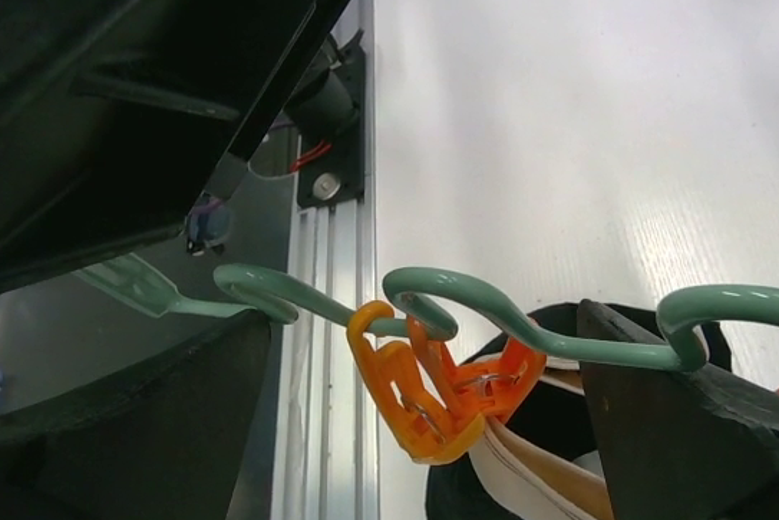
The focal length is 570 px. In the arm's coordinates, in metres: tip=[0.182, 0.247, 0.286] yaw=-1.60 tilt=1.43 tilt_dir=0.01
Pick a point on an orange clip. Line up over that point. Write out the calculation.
Orange clip: pixel (433, 444)
Going straight down, the gripper lands at: (564, 475)
Offset right in the image ≈ -0.003 m
Offset up in the image ≈ -0.028 m (measured parallel to the ground, though from here the point appears above the landing spot)
Image right, in the arm's axes = (cos(yaw), sin(yaw)) = (cos(-1.60), sin(-1.60)) = (-0.029, -1.000)
Image up, in the arm's axes = (-sin(yaw), cos(yaw)) = (1.000, -0.029)
Move = offset right × image right + offset up × image up = -0.003 × (-0.029, -1.000) + (-0.028) × (1.000, -0.029) = (-0.028, 0.004) m
Target = tip + move = (0.182, 0.247) + (-0.028, 0.004) = (0.154, 0.251) m
Length of the move = √((-0.028)² + 0.004²) = 0.028 m
Lined up before moving (within 0.02 m)? 0.028 ≥ 0.02, so no
